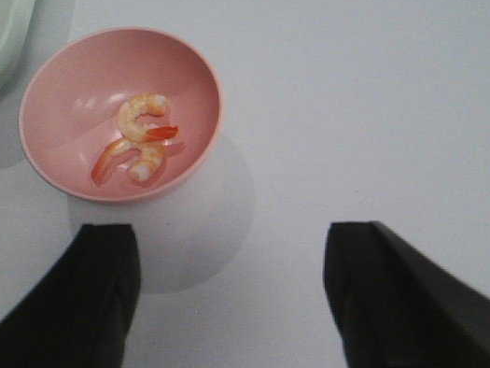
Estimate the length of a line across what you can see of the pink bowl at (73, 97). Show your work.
True span ≈ 13.1 cm
Edges: (20, 115), (220, 115)
Apparent span = 220 - 20 = 200 px
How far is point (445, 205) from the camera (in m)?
0.341
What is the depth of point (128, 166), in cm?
34.1
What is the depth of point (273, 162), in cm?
35.4
